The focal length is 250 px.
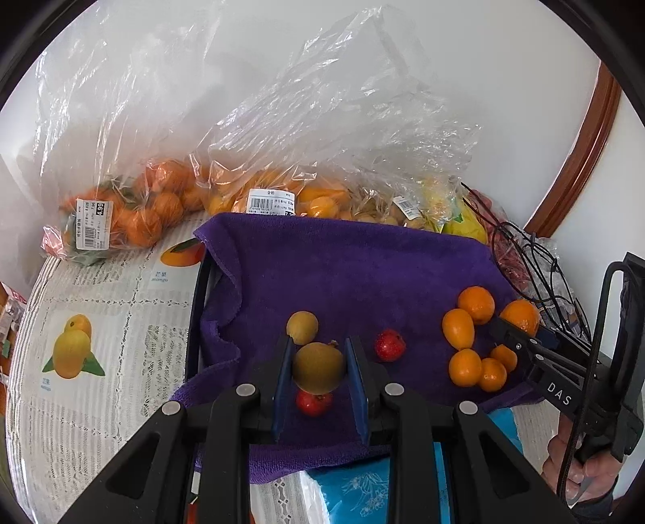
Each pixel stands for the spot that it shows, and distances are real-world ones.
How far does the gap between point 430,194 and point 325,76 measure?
0.628 feet

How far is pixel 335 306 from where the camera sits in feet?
0.720

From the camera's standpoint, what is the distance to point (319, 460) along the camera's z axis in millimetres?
111

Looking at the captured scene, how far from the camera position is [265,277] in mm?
221

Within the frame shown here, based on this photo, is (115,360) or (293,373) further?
(115,360)

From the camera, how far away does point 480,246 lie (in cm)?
28.1

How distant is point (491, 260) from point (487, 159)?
0.221 metres

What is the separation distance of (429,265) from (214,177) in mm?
266

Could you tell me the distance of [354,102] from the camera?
0.611 ft

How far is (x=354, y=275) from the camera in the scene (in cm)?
24.7

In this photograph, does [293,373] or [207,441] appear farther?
[293,373]

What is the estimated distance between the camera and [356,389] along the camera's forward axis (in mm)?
84

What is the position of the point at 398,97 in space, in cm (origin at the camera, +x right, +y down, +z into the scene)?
(8.1, -18.6, 19.3)

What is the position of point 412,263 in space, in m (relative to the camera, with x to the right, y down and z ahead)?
(0.110, -0.019, 0.277)

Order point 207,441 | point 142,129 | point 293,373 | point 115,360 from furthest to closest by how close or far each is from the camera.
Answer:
point 142,129
point 115,360
point 293,373
point 207,441

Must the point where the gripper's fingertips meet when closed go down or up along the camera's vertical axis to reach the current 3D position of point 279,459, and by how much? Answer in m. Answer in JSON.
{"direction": "down", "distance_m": 0.063}

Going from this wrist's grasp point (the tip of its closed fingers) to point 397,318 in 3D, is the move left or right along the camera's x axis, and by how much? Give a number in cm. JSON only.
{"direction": "right", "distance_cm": 7.5}

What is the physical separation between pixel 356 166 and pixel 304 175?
0.060 m

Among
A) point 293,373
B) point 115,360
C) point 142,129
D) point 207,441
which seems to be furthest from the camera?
point 142,129

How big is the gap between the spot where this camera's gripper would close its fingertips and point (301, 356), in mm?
24

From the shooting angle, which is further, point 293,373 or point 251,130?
point 251,130

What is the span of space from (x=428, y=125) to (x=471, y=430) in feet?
0.951

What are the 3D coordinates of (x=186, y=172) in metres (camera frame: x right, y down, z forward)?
(-0.147, -0.120, 0.231)

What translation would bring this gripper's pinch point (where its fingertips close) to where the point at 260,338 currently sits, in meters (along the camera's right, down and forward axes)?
(-0.045, 0.011, 0.055)

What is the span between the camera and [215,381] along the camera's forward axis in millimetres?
140

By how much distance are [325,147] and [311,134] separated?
0.020m

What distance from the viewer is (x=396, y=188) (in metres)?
0.266
